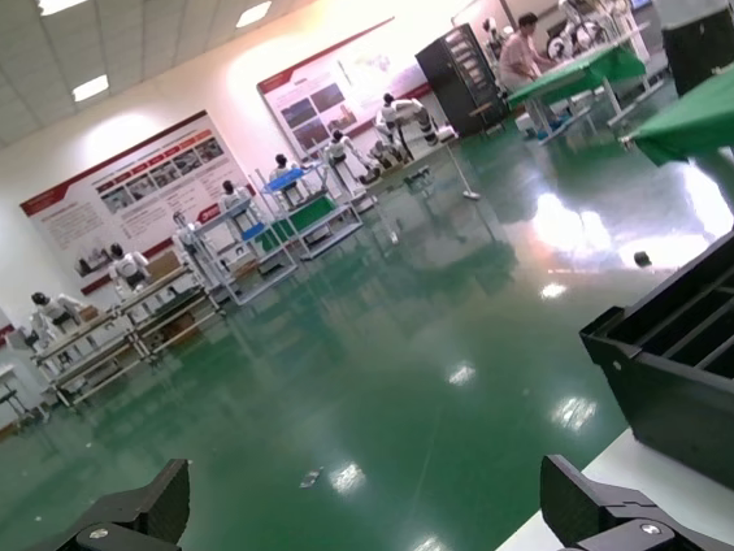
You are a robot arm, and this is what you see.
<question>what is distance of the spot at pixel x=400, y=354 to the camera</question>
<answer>It's 3.00 m away.</answer>
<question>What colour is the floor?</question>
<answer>Green</answer>
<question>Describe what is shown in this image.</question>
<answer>A tilted view of a large room with a shiny floor, a row of robots at racks and tables along a wall with big posters, a person working at a table in the back, and a black slotted container at the right.</answer>
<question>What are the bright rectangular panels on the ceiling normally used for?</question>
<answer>Lighting the room</answer>
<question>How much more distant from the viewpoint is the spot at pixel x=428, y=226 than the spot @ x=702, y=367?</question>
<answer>The spot at pixel x=428, y=226 is 4.63 m farther back.</answer>
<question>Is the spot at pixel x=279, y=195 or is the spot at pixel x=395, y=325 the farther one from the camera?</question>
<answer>That's the spot at pixel x=279, y=195.</answer>
